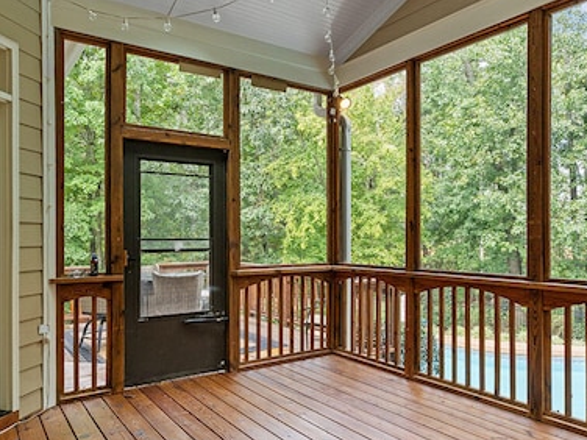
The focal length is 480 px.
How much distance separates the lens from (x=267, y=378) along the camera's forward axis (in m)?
4.09

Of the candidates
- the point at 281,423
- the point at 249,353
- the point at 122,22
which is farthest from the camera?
the point at 249,353

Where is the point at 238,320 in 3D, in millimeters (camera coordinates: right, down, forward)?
(-491, 914, 4374)

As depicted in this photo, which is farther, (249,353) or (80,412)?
(249,353)

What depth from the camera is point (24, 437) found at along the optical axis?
9.70 feet

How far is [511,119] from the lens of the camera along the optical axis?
3.35 meters

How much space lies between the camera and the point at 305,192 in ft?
16.7

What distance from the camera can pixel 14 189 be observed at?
10.5 ft

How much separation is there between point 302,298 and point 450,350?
1.57m

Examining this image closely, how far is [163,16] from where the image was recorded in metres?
3.98

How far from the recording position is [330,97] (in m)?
5.06

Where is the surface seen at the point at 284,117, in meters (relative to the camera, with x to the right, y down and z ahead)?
(-0.08, -1.04, 4.96)

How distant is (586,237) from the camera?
9.47ft

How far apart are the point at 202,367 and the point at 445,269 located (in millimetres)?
2241

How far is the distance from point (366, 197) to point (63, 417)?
3.16 m

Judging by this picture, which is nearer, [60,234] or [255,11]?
[60,234]

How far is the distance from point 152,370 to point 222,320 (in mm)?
699

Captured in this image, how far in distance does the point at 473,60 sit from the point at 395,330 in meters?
2.34

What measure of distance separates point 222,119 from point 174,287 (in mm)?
1528

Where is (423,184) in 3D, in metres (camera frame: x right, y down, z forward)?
(1.11, -0.30, 4.02)

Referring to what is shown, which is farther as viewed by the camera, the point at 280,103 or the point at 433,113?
the point at 280,103

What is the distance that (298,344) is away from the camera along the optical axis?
485 centimetres

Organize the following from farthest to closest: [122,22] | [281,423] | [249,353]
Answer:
[249,353], [122,22], [281,423]
